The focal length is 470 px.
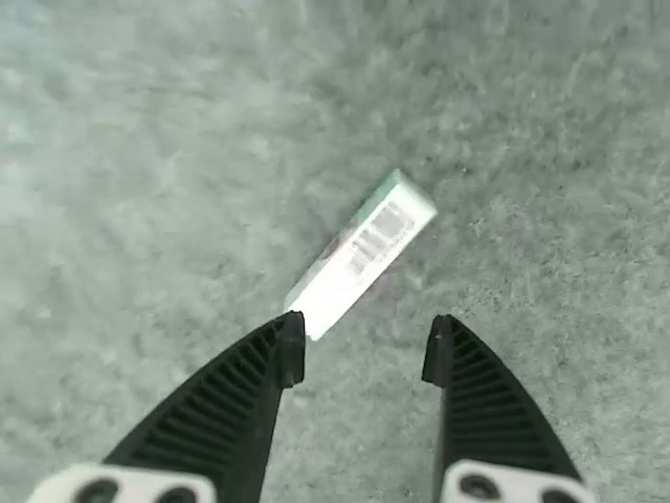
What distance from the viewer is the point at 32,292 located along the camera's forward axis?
7.44 inches

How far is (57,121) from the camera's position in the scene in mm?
158

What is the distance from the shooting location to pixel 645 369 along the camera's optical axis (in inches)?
7.18

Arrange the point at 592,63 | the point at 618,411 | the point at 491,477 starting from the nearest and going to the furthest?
the point at 491,477, the point at 592,63, the point at 618,411

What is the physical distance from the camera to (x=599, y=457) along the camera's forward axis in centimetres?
20.3

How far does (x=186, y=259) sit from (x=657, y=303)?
17.1 cm

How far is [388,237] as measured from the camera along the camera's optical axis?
156 millimetres

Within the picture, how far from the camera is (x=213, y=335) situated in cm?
19.1

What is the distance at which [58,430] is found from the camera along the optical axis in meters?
0.221

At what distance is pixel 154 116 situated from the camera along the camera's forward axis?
0.505 feet

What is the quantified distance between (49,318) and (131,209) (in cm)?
6.4

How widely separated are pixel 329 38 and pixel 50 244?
127 millimetres

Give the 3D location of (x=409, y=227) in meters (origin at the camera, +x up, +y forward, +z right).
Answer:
(0.006, 0.154, 0.026)

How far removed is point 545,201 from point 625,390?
0.089m

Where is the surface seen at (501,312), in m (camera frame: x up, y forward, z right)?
(-0.024, 0.176, 0.064)

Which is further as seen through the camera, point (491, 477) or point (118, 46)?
point (118, 46)

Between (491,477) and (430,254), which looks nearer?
(491,477)

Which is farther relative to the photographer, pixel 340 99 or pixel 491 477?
pixel 340 99

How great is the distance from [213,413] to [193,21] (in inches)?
4.35

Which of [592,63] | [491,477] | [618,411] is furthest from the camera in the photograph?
[618,411]

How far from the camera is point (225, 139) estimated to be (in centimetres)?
15.4

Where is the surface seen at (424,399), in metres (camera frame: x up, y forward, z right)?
(-0.063, 0.196, 0.039)

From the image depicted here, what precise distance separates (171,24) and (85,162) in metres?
0.056
